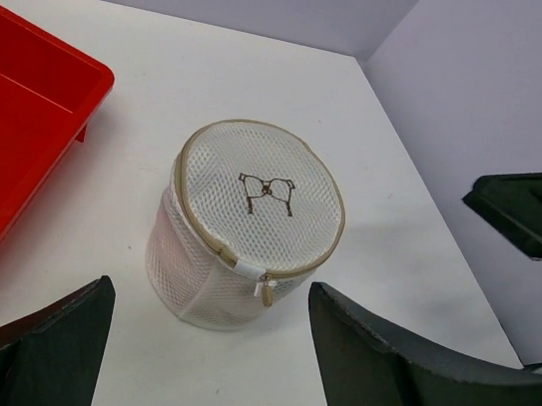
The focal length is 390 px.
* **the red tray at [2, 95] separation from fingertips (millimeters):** 427
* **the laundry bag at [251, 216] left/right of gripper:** right
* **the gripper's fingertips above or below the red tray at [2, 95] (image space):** below
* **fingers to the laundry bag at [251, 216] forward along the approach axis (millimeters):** 145
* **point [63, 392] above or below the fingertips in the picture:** below
